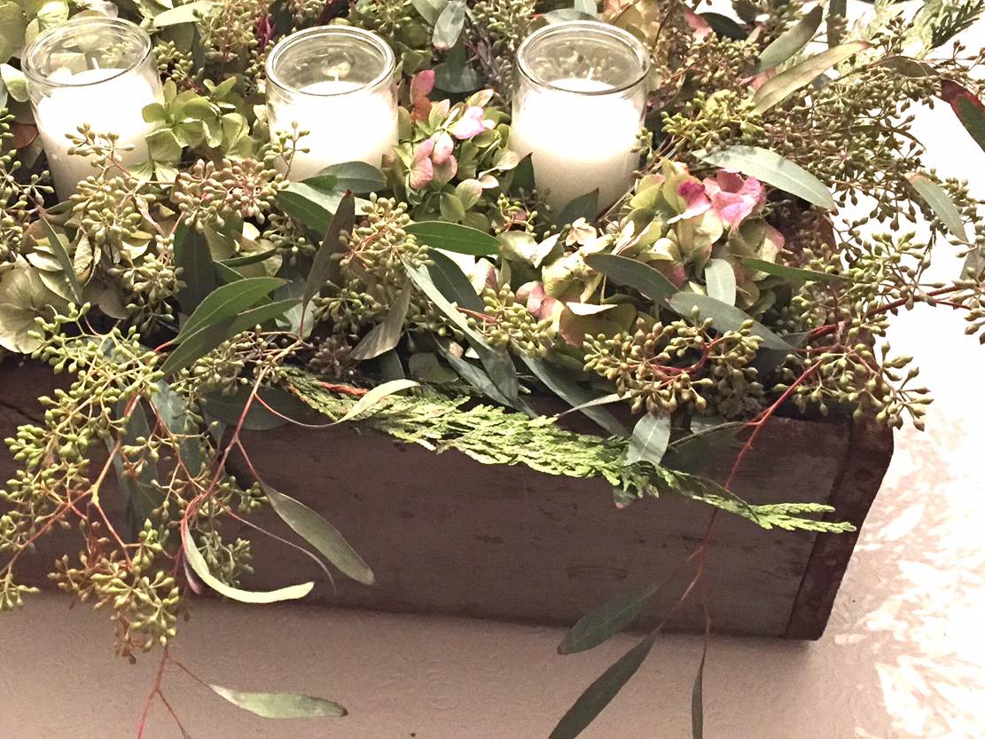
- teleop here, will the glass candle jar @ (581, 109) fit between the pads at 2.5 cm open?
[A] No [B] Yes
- A
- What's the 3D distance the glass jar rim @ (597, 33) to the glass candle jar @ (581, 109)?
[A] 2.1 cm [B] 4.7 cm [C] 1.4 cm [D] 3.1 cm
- B
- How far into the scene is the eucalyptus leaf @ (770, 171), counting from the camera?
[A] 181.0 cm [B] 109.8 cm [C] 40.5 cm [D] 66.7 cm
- D
